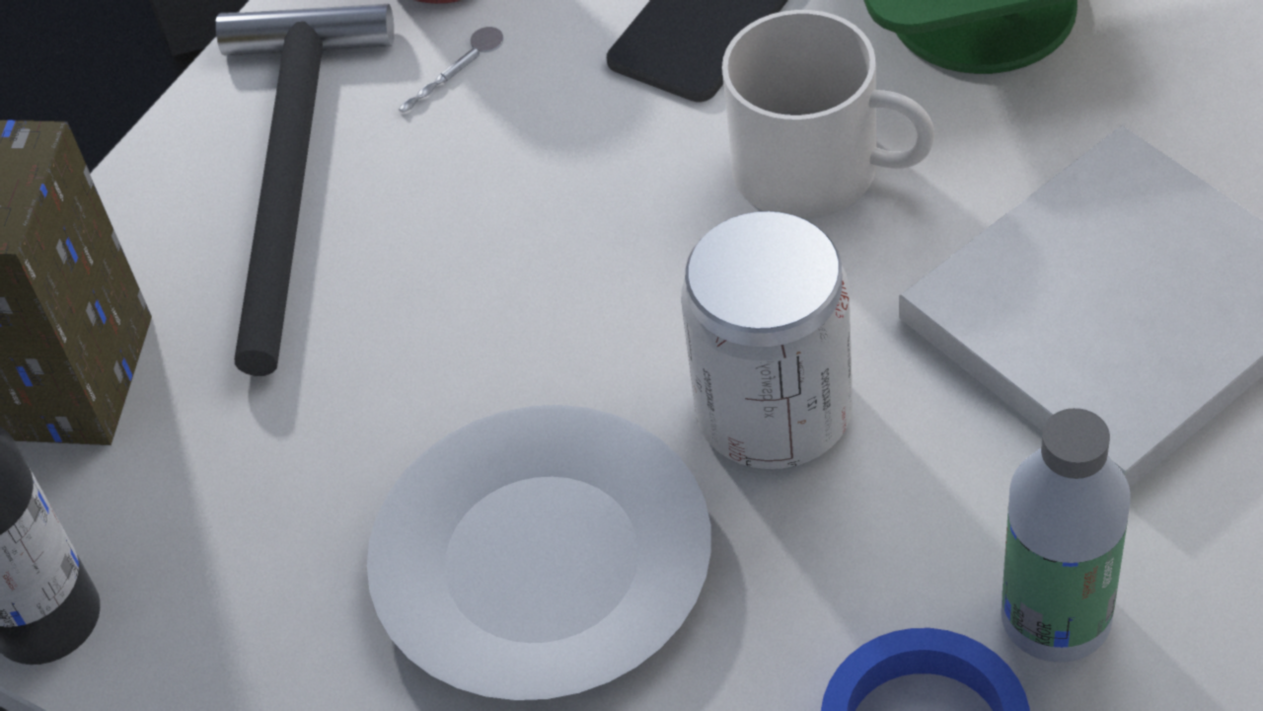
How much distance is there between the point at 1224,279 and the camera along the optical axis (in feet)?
3.962

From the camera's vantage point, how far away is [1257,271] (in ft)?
3.967

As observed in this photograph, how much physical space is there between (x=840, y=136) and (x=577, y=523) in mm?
268

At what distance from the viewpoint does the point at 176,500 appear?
121.3 centimetres

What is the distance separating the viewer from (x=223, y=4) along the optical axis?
2691mm

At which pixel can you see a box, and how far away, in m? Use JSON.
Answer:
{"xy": [61, 294], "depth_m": 1.164}

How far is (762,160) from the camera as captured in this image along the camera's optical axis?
1.262 meters

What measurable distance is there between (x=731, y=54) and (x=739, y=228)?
0.171m

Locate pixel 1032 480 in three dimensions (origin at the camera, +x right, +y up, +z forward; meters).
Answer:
(0.185, -0.058, 1.014)

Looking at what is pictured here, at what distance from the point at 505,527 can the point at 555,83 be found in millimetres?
332

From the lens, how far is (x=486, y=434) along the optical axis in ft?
3.945

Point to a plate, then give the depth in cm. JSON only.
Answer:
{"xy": [539, 552], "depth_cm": 116.5}

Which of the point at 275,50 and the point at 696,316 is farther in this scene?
the point at 275,50

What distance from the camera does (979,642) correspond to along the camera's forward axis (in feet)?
3.557

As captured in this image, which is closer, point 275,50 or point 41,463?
point 41,463

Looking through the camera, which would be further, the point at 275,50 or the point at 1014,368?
the point at 275,50

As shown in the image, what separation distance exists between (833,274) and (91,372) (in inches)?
16.28

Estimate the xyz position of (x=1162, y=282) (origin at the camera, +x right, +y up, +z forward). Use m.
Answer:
(0.292, 0.040, 1.210)

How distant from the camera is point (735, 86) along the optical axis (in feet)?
4.225
